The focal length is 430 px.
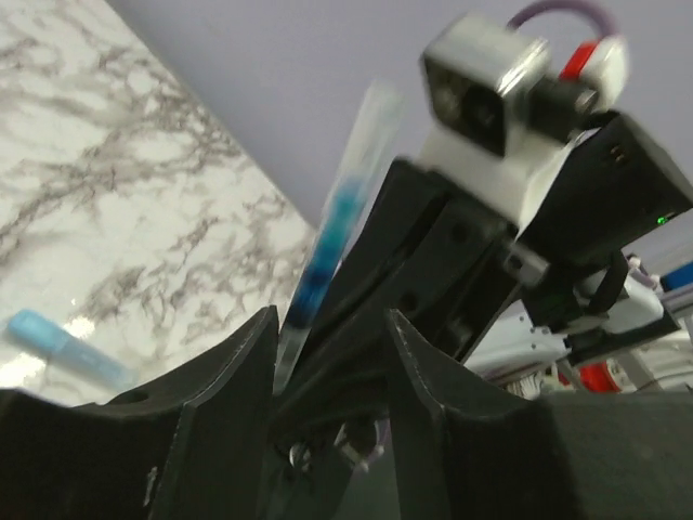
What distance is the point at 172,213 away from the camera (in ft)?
1.815

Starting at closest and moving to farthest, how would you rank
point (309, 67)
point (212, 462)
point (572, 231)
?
point (212, 462), point (572, 231), point (309, 67)

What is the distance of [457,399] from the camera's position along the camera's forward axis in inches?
2.83

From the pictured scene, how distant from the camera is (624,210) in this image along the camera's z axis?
199 millimetres

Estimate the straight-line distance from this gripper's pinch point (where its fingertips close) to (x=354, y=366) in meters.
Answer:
0.029

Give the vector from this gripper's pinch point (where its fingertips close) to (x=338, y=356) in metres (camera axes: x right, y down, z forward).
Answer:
(0.002, 0.016, 0.011)

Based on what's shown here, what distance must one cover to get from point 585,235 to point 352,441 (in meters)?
0.458

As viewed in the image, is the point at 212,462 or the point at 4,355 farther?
the point at 4,355

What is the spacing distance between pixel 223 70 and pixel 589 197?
2.213 ft

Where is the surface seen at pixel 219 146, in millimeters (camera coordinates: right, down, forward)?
(-210, -191, 682)

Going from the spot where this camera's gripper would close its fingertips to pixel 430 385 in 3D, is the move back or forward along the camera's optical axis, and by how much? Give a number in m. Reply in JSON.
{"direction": "back", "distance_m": 0.069}

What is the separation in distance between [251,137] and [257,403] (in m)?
0.717

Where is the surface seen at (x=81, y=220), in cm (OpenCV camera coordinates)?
(-29.5, -4.9, 46.2)

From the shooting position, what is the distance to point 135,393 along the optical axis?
77 mm

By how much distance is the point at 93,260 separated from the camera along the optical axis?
451 millimetres

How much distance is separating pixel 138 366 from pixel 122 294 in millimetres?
82

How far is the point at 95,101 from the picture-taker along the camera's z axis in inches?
21.79

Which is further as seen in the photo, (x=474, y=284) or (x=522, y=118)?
(x=474, y=284)

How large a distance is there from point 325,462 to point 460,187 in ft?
1.490

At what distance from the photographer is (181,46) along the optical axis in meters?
0.714

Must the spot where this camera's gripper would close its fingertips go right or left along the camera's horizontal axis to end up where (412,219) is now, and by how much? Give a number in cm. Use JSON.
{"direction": "right", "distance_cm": 3.1}

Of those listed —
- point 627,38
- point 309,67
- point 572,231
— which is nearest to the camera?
point 572,231

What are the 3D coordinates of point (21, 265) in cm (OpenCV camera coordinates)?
(-31.3, 0.1, 40.0)

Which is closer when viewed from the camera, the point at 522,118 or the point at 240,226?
the point at 522,118

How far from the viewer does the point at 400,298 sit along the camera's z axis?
6.48 inches

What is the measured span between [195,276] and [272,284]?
0.118 metres

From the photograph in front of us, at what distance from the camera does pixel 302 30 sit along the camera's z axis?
2.119ft
